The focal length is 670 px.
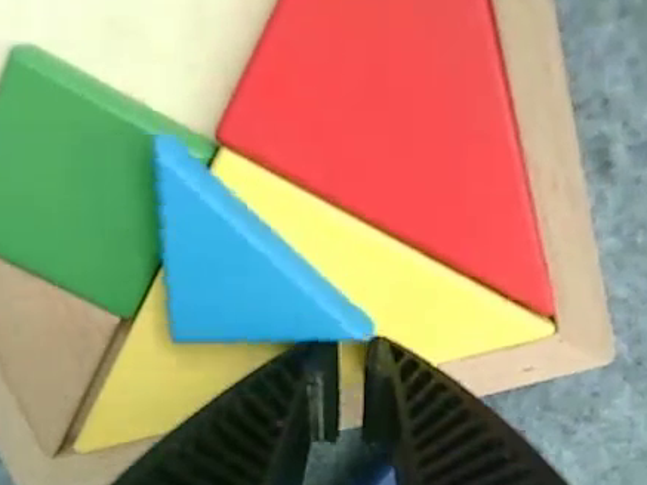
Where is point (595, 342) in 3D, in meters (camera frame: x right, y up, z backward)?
(0.051, -0.019, -0.121)

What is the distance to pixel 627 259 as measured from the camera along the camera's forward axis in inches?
4.91

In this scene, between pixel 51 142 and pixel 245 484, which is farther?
pixel 51 142

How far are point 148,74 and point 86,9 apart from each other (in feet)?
0.046

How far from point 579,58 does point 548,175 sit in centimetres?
2.2

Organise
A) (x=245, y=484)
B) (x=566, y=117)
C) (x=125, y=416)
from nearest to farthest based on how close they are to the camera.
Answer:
(x=245, y=484) < (x=566, y=117) < (x=125, y=416)

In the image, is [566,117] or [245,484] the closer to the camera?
[245,484]

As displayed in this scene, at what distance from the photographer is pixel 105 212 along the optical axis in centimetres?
11.8

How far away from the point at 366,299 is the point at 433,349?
0.016 m

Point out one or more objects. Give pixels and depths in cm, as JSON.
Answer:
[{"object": "small blue triangle", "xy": [224, 266], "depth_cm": 11.2}, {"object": "tan triangle", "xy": [45, 336], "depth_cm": 12.8}, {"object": "yellow triangle", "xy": [425, 297], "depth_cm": 12.0}, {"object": "red triangle", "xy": [388, 96], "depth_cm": 10.8}, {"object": "green square", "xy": [54, 179], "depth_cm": 11.7}]

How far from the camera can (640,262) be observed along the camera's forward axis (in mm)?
125

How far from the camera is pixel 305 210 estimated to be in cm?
11.6

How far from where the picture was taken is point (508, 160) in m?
0.111

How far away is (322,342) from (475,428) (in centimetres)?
3.2

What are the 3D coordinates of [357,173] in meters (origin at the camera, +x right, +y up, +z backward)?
(0.006, 0.012, -0.113)

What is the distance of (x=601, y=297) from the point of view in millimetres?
118

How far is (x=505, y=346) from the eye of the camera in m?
0.122

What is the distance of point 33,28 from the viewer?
117mm
